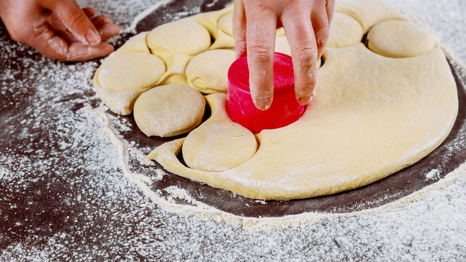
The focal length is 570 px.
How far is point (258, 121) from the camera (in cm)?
48.1
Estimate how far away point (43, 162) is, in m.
0.487
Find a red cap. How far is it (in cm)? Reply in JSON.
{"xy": [279, 103], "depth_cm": 46.7}
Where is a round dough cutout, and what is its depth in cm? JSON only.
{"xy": [218, 146], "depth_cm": 46.7}
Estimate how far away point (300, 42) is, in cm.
41.7
